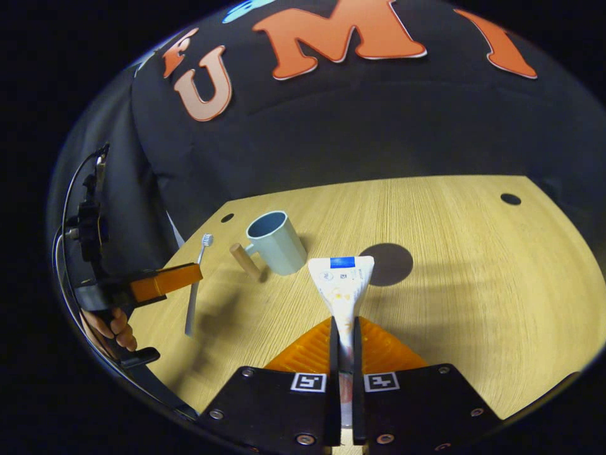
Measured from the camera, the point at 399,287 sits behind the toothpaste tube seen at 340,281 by 9.5 centimetres.
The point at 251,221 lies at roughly 59.4 centimetres from the camera.
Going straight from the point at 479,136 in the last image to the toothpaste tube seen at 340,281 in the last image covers 48.3 centimetres.
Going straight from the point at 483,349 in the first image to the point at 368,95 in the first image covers 54.0 centimetres.
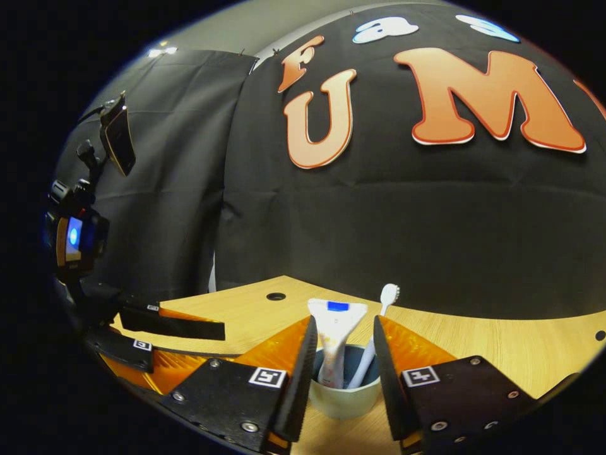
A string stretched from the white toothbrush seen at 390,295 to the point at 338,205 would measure 34.4 centimetres.
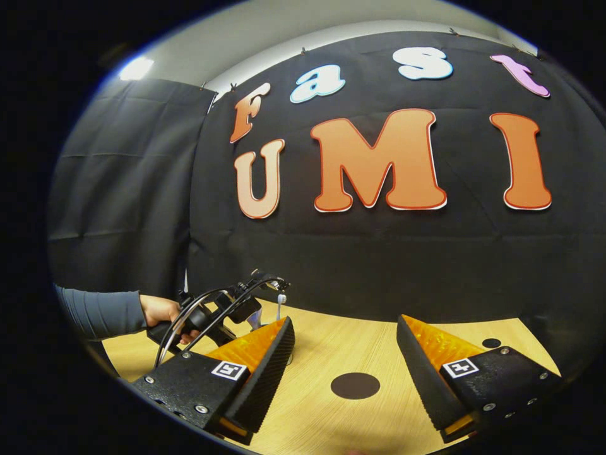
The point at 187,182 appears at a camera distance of 93.3 centimetres.
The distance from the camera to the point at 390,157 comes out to 43.0 centimetres.
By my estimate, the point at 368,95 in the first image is 33.5 centimetres from the camera.
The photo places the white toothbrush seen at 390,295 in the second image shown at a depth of 16.1 centimetres.
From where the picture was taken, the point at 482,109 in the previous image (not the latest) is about 17.3 centimetres away.
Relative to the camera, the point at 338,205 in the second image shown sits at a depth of 47.9 centimetres.
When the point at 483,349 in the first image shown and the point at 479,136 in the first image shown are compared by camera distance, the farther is the point at 479,136 in the first image shown.
